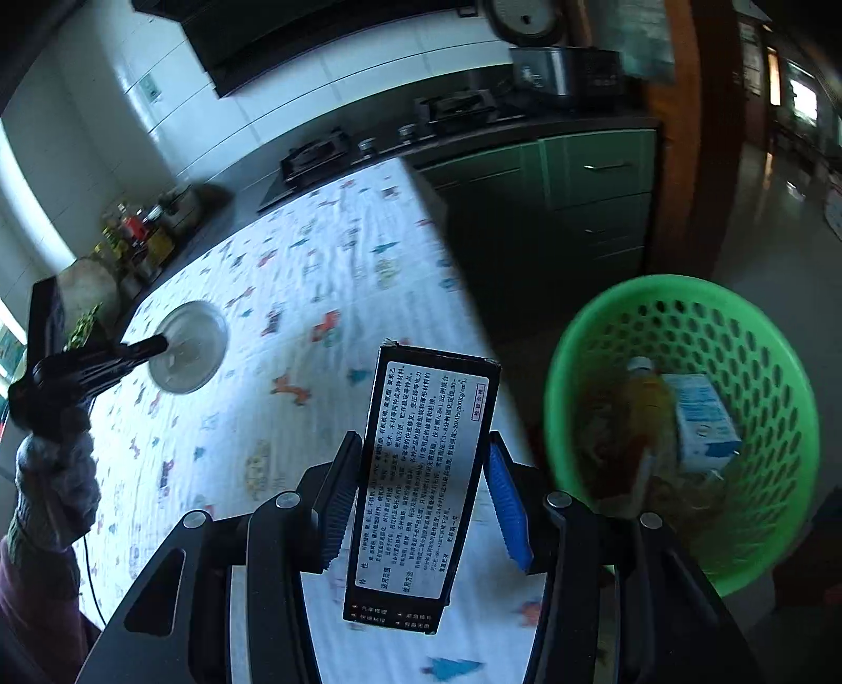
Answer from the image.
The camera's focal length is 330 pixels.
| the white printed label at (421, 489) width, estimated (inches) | 1.3 |
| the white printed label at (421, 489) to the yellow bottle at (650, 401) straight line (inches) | 9.7 |
